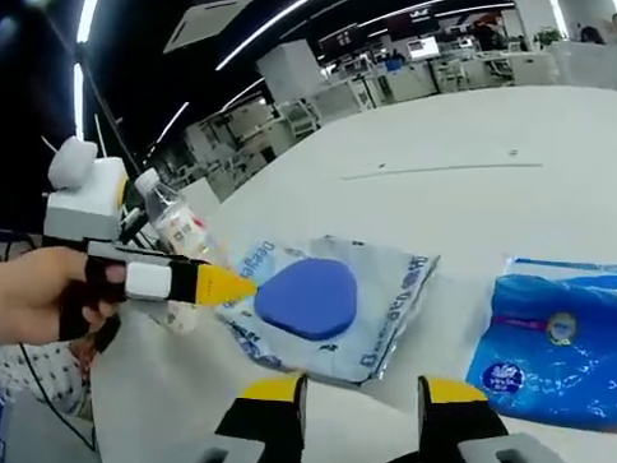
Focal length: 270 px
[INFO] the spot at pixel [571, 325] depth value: 80 mm
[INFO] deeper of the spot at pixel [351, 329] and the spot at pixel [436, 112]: The spot at pixel [436, 112]
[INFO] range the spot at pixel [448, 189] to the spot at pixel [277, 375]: 251 mm
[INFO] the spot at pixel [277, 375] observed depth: 179 mm
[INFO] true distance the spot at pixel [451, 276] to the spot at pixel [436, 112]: 543 mm
